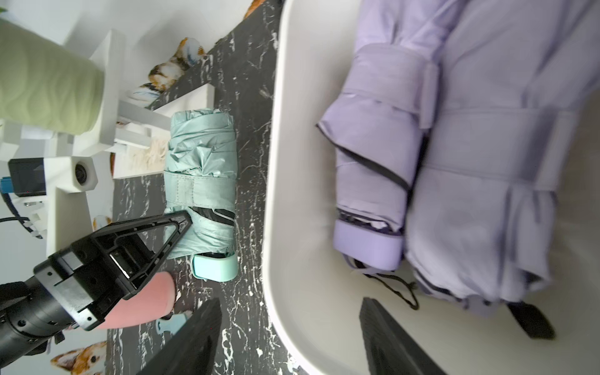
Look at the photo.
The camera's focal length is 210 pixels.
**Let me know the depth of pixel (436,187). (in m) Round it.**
About 0.12 metres.

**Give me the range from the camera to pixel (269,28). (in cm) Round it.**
About 35 centimetres.

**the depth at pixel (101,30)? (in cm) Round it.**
About 41 centimetres.

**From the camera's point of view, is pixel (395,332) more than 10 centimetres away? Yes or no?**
No.

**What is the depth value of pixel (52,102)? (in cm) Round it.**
About 25 centimetres.

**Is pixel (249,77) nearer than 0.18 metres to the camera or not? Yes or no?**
No.

